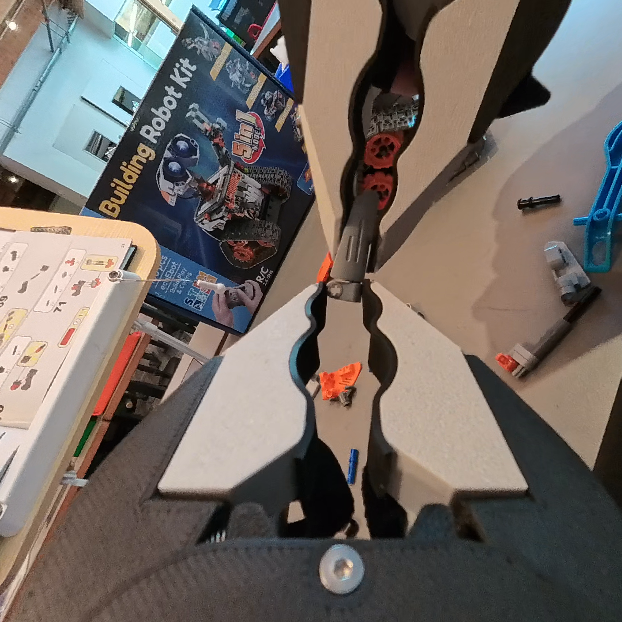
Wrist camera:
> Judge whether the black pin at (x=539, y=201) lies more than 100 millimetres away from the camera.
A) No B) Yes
B
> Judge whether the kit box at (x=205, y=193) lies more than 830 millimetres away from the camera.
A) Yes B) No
B
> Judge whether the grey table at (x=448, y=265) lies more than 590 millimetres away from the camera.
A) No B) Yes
A
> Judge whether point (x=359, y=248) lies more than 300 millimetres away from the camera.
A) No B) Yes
A
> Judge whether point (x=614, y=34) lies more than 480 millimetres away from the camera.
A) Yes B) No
B
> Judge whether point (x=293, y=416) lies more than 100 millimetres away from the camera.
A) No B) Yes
A
